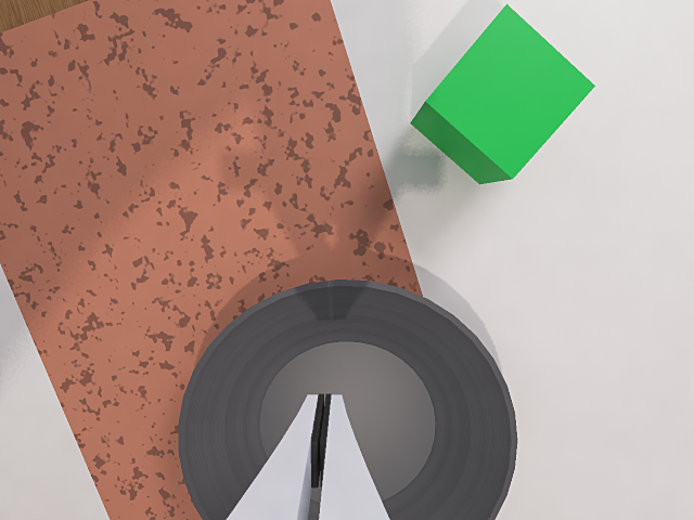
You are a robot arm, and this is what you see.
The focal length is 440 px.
what is distance of the plate @ column 388, row 384 to the camera
I need it in inches. Digits only.
9.1
Distance from the plate @ column 388, row 384 to the cube @ column 501, row 100? I need it in inches. Digits only.
5.8
What's the depth of the cube @ column 501, row 100 in this frame? I need it in inches. Digits only.
6.7
Has the spot at column 197, row 124 got more than 10 in of space between it and the camera? Answer yes or no.
No
